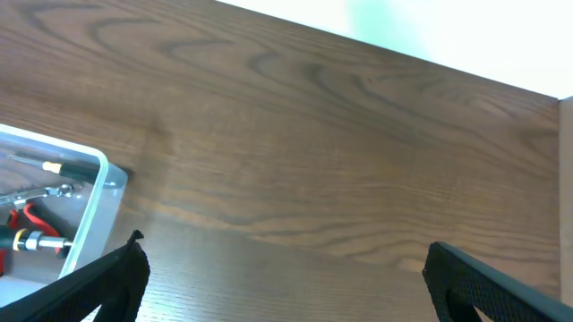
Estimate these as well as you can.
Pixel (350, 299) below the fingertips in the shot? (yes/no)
yes

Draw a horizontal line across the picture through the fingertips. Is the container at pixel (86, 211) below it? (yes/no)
no

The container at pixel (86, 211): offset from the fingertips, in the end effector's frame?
left by 0.204 m, down by 0.100 m and forward by 0.174 m

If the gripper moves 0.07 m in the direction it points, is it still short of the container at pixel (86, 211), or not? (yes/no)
yes

